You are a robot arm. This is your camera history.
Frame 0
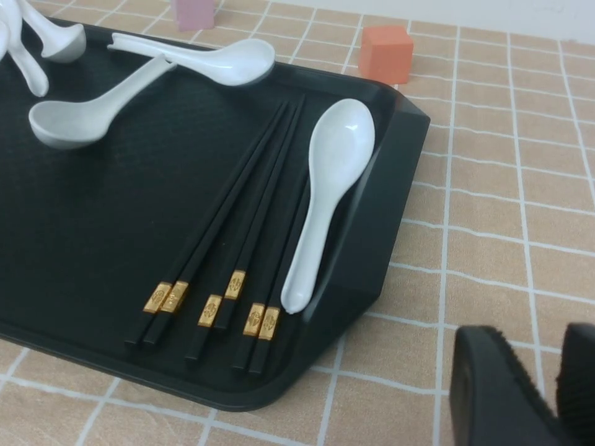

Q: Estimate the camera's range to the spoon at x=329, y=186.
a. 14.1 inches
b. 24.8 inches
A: a
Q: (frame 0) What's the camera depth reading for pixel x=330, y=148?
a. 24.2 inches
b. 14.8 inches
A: b
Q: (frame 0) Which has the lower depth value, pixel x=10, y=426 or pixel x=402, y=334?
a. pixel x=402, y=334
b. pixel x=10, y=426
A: b
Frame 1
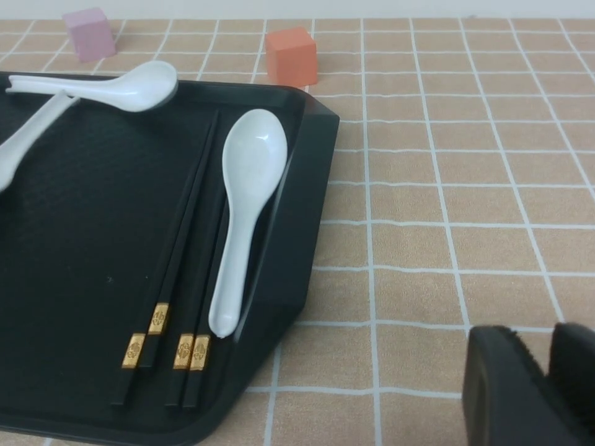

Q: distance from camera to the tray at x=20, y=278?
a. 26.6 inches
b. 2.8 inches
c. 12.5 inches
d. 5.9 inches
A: c
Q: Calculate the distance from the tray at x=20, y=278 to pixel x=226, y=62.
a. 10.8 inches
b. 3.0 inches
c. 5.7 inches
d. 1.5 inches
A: a
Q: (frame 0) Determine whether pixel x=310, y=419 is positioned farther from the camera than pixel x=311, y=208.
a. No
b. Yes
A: a
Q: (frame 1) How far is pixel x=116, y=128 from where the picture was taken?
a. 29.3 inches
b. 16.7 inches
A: b
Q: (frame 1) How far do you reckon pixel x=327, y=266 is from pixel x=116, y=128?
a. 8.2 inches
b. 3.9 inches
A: a
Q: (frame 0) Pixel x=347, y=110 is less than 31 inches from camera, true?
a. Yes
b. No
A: a
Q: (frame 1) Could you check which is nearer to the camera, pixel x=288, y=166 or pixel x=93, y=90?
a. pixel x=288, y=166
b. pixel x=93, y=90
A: a
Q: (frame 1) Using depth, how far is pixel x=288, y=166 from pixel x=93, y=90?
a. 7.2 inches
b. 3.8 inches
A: a
